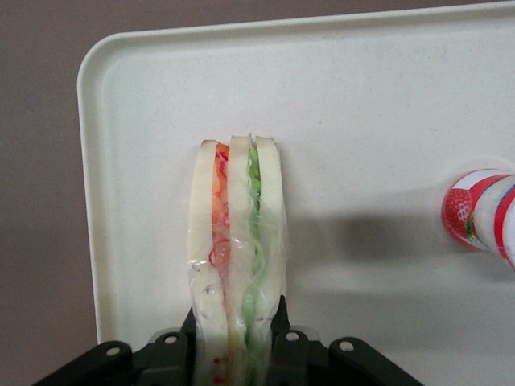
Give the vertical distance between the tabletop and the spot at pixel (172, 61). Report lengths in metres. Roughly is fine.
0.00 m

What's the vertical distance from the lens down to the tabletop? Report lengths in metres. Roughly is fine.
0.21 m

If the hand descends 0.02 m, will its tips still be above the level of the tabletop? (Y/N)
Y

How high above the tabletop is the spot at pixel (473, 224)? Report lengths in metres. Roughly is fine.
0.03 m

